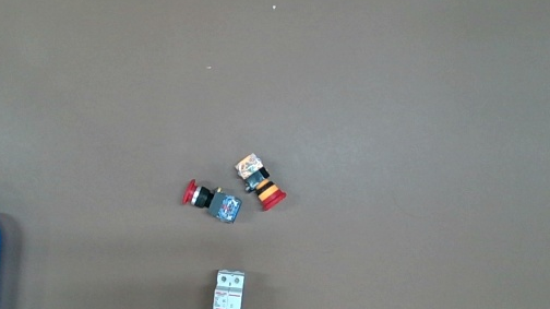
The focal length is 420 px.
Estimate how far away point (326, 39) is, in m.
0.606
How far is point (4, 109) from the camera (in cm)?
61.0
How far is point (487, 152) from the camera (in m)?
0.604
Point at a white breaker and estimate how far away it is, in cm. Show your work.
Position in the image: (227, 300)
Edges: (213, 299), (241, 302)
Size in pixels = √((241 - 213)² + (302 - 299)²) = 28 px
Physical size ≈ 3.7 cm
Depth = focal length · physical size / size in pixels = 420 · 3.7 / 28 = 55.5 cm
